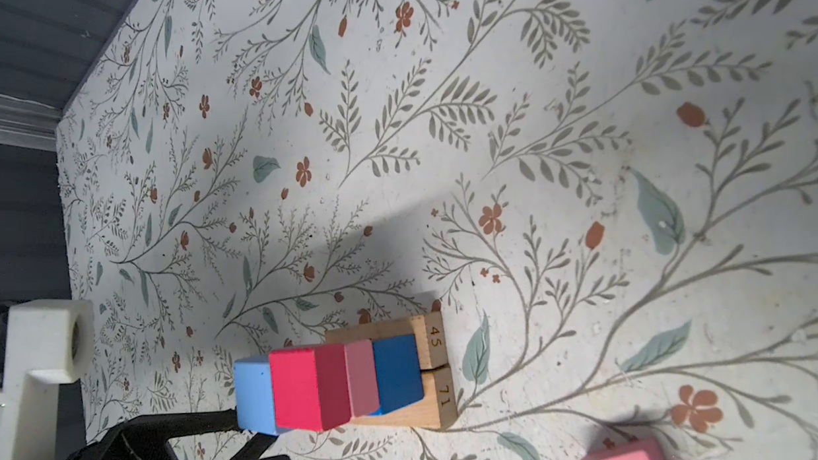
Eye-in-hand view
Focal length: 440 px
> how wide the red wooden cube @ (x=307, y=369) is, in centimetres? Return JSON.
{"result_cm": 3.2}
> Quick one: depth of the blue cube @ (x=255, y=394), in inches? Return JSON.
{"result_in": 7.6}
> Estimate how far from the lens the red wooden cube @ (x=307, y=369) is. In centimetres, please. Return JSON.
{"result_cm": 17.0}
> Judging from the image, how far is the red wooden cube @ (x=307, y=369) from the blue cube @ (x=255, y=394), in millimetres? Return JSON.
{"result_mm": 39}
